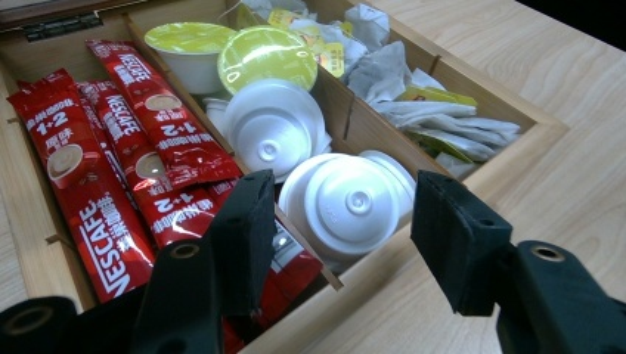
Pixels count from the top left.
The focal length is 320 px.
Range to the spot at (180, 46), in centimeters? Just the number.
17.3

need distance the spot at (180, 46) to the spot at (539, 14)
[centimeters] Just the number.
45.3

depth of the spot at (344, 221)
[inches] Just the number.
4.5

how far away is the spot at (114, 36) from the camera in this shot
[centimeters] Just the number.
19.9

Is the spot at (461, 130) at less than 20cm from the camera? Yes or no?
Yes

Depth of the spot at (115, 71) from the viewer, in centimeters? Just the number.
16.5

